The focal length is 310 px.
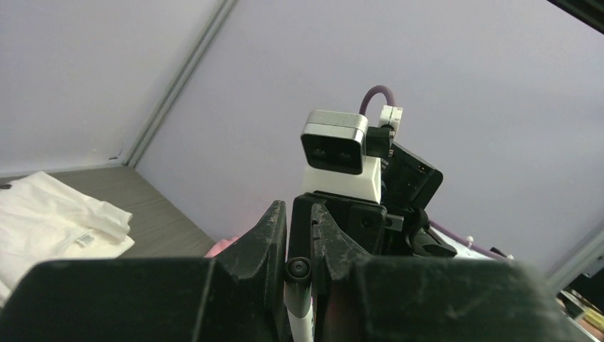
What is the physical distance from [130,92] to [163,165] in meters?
0.228

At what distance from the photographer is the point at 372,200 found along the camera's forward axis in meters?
0.217

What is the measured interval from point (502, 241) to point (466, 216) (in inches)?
3.79

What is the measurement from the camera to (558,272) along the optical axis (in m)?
0.680

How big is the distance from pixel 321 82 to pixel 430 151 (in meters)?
0.312

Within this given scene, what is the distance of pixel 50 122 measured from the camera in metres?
0.617

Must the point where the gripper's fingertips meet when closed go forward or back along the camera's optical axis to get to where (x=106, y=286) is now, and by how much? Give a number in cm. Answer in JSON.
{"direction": "back", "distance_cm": 11.7}

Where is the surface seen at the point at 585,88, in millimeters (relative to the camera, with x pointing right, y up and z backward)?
(602, 178, -645)

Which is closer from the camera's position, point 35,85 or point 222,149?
point 35,85

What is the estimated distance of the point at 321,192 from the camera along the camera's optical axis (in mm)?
225

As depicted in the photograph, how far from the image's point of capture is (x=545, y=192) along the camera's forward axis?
2.231 ft

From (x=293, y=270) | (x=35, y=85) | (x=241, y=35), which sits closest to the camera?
(x=293, y=270)

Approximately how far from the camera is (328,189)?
8.82 inches

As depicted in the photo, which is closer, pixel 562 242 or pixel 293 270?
pixel 293 270

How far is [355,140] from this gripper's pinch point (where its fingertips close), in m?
0.068

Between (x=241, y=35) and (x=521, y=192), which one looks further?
(x=241, y=35)

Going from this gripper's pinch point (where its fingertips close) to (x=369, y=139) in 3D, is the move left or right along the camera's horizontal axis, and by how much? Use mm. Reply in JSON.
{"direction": "right", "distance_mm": 47}

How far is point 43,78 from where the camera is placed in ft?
1.796

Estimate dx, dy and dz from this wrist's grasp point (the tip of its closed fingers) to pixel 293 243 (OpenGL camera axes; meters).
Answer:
(-0.003, -0.029, -0.055)

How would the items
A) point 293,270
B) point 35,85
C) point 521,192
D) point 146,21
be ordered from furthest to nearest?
point 521,192 > point 146,21 > point 35,85 > point 293,270

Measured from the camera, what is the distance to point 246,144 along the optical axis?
0.828 meters

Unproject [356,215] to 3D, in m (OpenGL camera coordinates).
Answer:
(0.035, -0.028, -0.199)

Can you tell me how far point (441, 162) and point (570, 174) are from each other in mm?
266

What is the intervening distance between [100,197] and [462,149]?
2.748ft

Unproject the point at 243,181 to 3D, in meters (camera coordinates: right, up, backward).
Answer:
(-0.159, -0.023, -0.840)

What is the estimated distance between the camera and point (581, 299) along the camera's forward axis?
2.498 ft

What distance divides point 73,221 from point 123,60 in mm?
348
